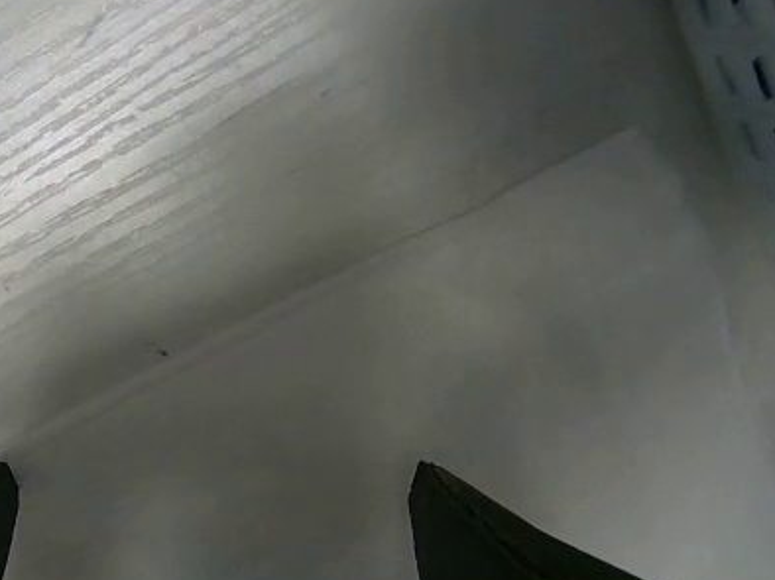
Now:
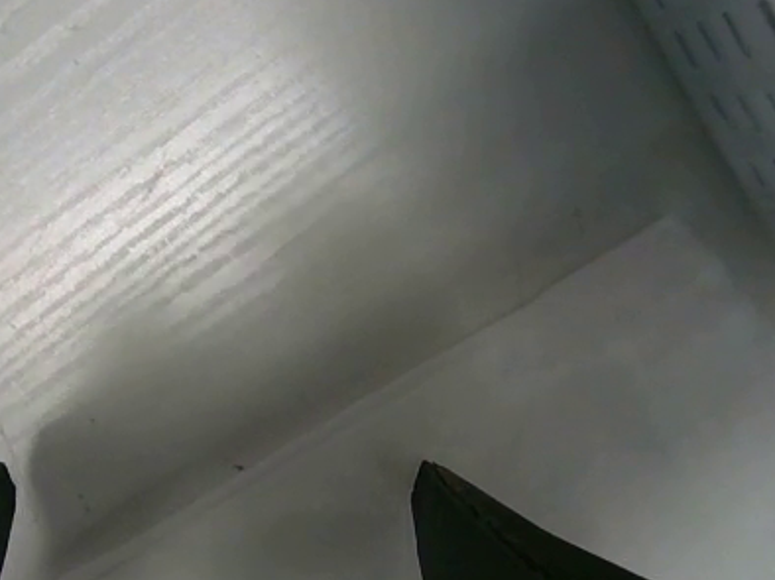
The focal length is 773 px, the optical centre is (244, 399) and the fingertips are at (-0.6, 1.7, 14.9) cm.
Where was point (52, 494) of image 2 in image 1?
out of view
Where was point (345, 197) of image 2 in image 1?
[303, 68]
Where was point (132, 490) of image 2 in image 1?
[45, 370]
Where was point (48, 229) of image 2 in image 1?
out of view
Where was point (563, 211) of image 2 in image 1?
[527, 110]
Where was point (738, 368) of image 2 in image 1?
[679, 290]
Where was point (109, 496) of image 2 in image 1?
[18, 374]
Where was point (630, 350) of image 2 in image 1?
[579, 266]
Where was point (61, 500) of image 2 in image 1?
out of view
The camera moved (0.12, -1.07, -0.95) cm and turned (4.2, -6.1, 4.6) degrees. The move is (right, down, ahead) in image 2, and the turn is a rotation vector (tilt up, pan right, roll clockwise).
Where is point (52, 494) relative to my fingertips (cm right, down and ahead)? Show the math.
Match in image 1: out of view, so can't triangulate
Depth by eye ≈ 16.0 cm
Right of the camera = (x - centre x) × depth / focal length = (52 - 244) × 16.0 / 773 = -4.0 cm
Down from the camera = (y - centre y) × depth / focal length = (494 - 399) × 16.0 / 773 = 2.0 cm
Offset = (right, down, depth) - fingertips = (-4.0, 2.0, 16.0) - (-0.6, 1.7, 14.9) = (-3.4, 0.3, 1.1) cm
Between the fingers? maybe
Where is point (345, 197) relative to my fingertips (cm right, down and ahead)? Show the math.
Match in image 1: (303, 68)
Lens distortion: small
With the camera's turn undone = (303, 68) rotated by (-4.2, 6.1, -4.6) degrees = (360, 123)
Disparity in y = 123 - 197 = -74 px
Pixels from centre = 123 - 399 = -276 px
Depth = (focal length × move down - pixels from centre × move ahead) / disparity = (773 × (-1.07) - (-276) × (-0.95)) / (-74) = (-827.11 - 262.2) / (-74) = -1089.31 / (-74) = 14.7 cm
Right of the camera = (x - centre x) × depth / focal length = (345 - 244) × 14.7 / 773 = 1.9 cm
Down from the camera = (y - centre y) × depth / focal length = (197 - 399) × 14.7 / 773 = -3.8 cm
Offset = (right, down, depth) - fingertips = (1.9, -3.8, 14.7) - (-0.6, 1.7, 14.9) = (2.5, -5.5, -0.2) cm
Between the fingers? no
